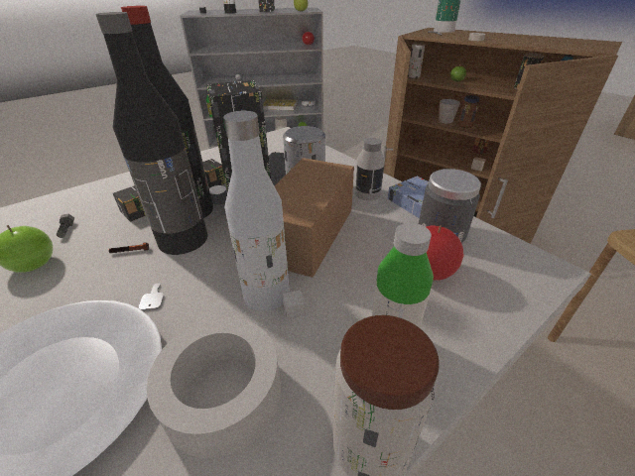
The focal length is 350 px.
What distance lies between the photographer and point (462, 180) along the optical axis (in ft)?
1.603

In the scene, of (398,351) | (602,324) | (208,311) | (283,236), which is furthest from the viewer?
(602,324)

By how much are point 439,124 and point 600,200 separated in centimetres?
117.7

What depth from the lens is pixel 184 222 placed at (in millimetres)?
492

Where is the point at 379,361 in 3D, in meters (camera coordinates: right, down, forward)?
(0.039, 0.077, 0.216)

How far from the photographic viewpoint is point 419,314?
1.087ft

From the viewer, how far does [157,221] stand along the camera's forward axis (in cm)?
48.2

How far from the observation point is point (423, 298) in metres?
0.318

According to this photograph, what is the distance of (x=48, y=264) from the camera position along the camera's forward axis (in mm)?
505

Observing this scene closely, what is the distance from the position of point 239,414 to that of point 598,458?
3.731 feet

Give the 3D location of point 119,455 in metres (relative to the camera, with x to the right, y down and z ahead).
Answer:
(-0.174, 0.191, 0.304)

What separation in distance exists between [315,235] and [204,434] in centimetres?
24.7

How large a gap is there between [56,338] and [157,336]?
0.397 ft

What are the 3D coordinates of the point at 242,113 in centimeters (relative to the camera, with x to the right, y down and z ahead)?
(-6.9, -11.4, 31.8)

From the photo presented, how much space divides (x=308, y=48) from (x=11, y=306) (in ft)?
6.299

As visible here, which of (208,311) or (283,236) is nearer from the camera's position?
(283,236)

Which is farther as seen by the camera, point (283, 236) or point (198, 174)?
point (198, 174)

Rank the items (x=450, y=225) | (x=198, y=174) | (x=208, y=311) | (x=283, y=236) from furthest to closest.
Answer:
1. (x=198, y=174)
2. (x=450, y=225)
3. (x=208, y=311)
4. (x=283, y=236)

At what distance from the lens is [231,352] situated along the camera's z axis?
368 mm

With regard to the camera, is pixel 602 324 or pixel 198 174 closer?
pixel 198 174

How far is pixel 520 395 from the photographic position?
107.2cm

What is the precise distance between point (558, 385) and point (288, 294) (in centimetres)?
111.6

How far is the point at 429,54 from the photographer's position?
164.3cm
